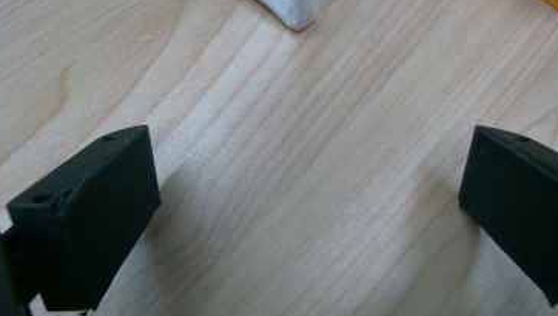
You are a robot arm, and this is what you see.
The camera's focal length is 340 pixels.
Input: Say the depth of the spot at (326, 33). (Unit: cm) Roughly is fine. Don't use digits.
Output: twelve centimetres
Input: Roughly how far is the spot at (512, 63) from the spot at (204, 207) in the actual scene, in cm? Roughly is fine. Don't use digits.
Output: twelve centimetres
Input: Depth estimate for the spot at (450, 76), please. (Unit: cm) Roughly is fine. Don't use digits.
Output: eleven centimetres
Input: The spot at (204, 207) is how far from the camera, in cm? Roughly is fine. Don't use digits.
Output: ten centimetres
Input: Could you estimate how far the spot at (147, 196) is from the camera, in cm? Roughly is fine. Don't use digits.
Output: eight centimetres
